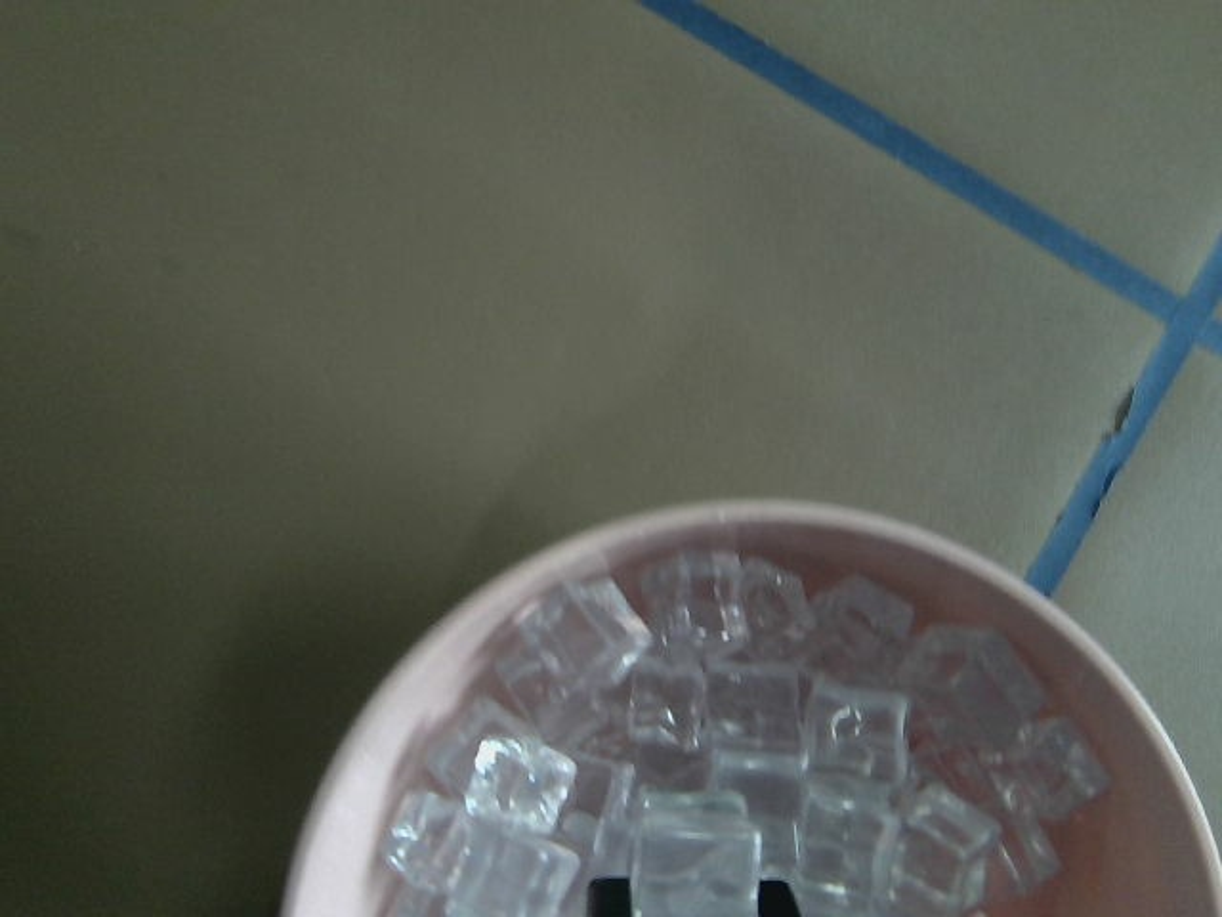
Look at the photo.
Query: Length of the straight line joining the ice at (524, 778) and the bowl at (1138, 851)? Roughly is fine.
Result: 15 centimetres.
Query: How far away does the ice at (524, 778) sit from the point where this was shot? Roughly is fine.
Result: 22 centimetres.
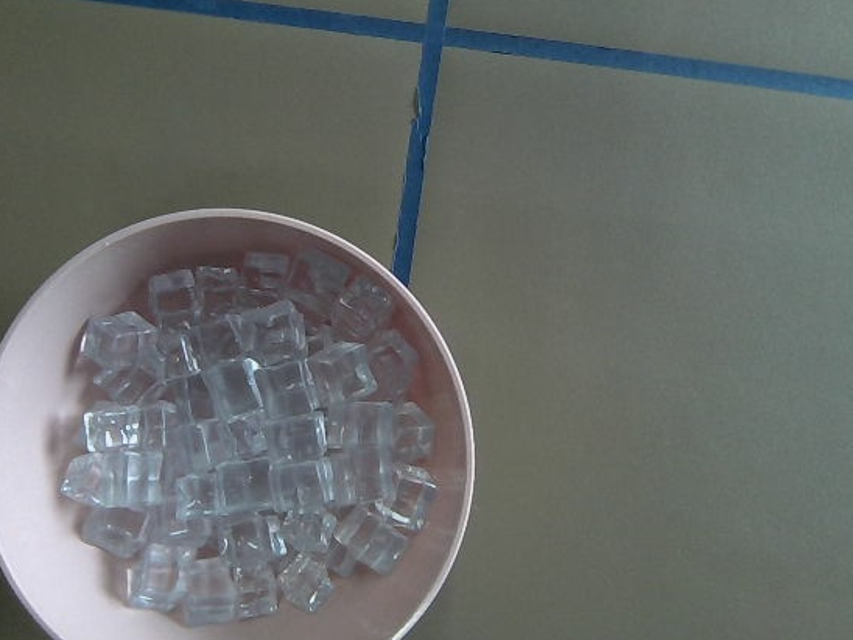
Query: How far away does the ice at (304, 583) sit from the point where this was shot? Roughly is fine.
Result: 35 centimetres.
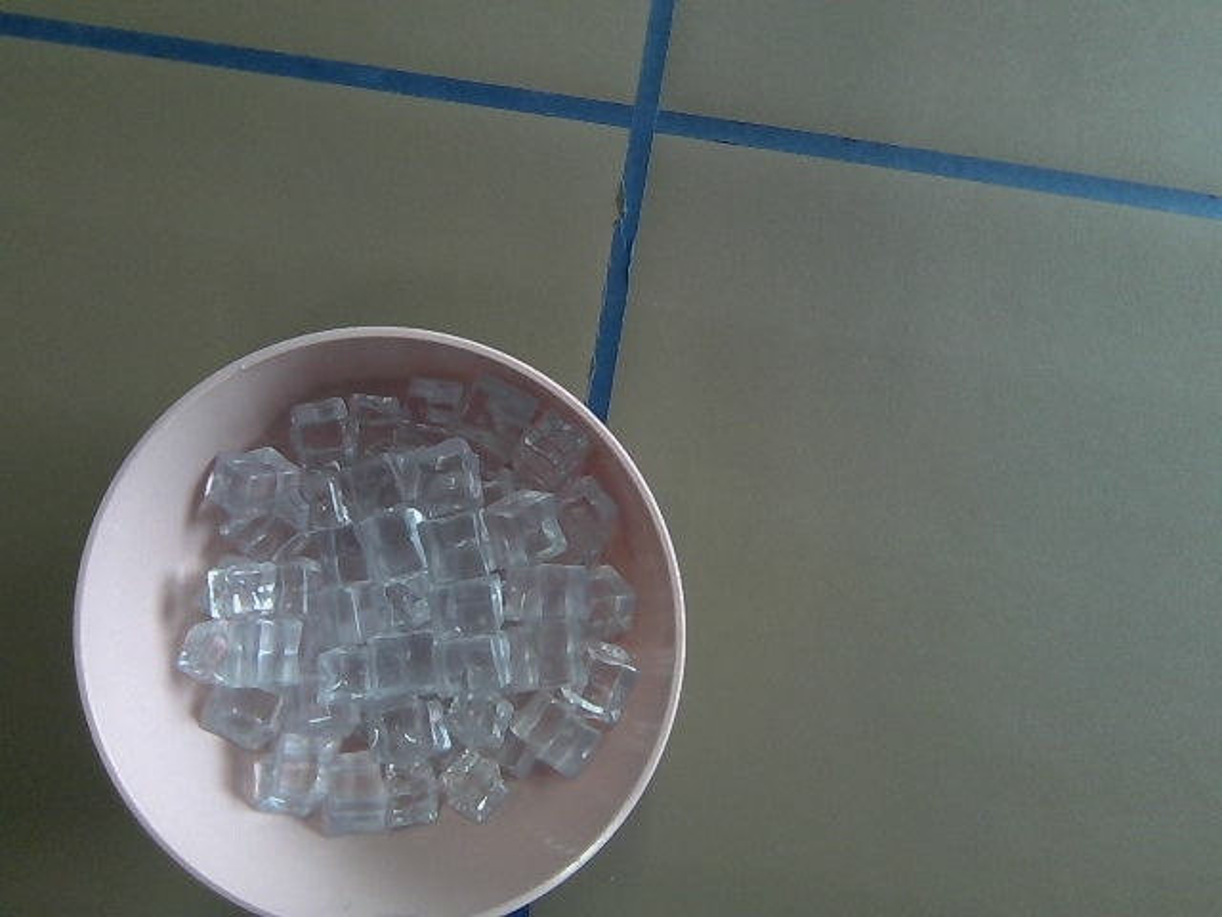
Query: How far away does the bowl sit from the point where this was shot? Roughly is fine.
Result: 32 centimetres.
